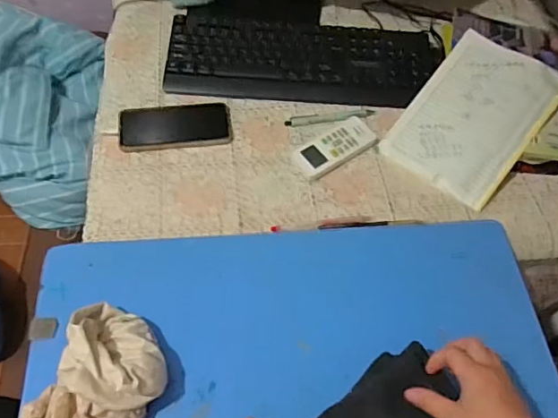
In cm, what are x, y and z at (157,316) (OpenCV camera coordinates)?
(-14.6, 12.9, 60.5)

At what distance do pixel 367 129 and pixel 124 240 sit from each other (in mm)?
393

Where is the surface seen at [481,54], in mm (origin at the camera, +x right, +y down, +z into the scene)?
(321, -245, 806)

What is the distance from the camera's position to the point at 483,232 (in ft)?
2.27

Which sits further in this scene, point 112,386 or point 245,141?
point 245,141

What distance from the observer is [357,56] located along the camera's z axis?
0.84 meters

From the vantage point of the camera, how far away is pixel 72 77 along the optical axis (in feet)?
3.80

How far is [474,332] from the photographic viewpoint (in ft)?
1.99

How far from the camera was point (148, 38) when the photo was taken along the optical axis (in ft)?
2.88

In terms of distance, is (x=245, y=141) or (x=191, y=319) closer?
(x=191, y=319)

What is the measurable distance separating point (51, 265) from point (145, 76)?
1.190ft

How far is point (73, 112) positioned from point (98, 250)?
1.793 feet

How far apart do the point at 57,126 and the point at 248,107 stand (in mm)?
469

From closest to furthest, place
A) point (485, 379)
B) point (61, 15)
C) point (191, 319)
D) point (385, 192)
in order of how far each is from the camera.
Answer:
point (485, 379) → point (191, 319) → point (385, 192) → point (61, 15)

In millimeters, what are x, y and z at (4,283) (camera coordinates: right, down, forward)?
(-517, 140, 954)

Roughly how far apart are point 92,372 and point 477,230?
51.5 cm

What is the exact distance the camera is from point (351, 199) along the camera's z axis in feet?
2.39

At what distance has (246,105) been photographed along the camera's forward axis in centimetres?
81.0

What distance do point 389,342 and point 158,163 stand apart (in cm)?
40.7

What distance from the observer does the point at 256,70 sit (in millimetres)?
828

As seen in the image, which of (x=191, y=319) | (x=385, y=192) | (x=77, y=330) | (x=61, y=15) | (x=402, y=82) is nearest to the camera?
(x=77, y=330)

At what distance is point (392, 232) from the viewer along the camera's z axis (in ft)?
2.27

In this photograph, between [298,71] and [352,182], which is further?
[298,71]
